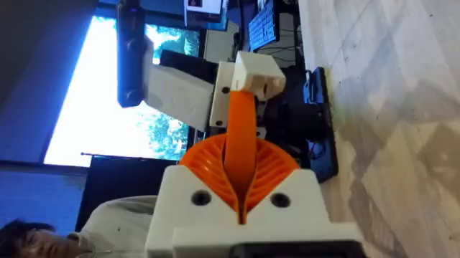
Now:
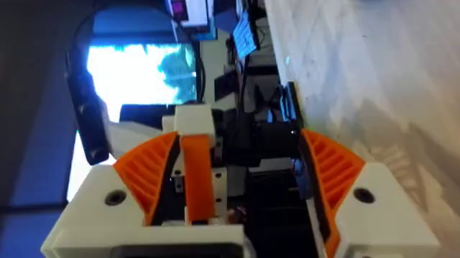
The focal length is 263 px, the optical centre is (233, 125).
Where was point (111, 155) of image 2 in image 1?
[144, 101]
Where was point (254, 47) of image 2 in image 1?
[273, 38]
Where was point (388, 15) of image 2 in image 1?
out of view
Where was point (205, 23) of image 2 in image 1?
[217, 12]
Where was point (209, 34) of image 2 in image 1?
[219, 24]
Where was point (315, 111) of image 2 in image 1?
[349, 94]
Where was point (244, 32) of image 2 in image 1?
[263, 23]
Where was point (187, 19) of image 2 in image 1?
[200, 6]
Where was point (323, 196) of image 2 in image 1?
on the gripper
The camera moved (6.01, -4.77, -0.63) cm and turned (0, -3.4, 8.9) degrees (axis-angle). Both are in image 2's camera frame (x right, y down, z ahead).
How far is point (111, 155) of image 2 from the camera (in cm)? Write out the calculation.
In image 1: (144, 101)
Lens distortion: small
Corrected for the turn = (144, 101) rotated by (0, 3.4, -8.9) degrees = (158, 114)
Shift in x = 158 - 111 = 47 px
Pixels from centre = 158 - 233 = -75 px
Depth = (focal length * move right - pixels from centre * move ahead) / shift = (263 * 6.01 - (-75) * (-0.63)) / 47 = (1580.63 - 47.25) / 47 = 1533.38 / 47 = 32.6 cm
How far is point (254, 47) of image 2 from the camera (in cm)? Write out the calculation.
In image 1: (273, 38)
Lens distortion: small
Corrected for the turn = (273, 38) rotated by (0, 3.4, -8.9) degrees = (275, 31)
Shift in x = 275 - 254 = 21 px
Pixels from centre = 275 - 233 = 42 px
Depth = (focal length * move right - pixels from centre * move ahead) / shift = (263 * 6.01 - 42 * (-0.63)) / 21 = (1580.63 - (-26.46)) / 21 = 1607.09 / 21 = 76.5 cm
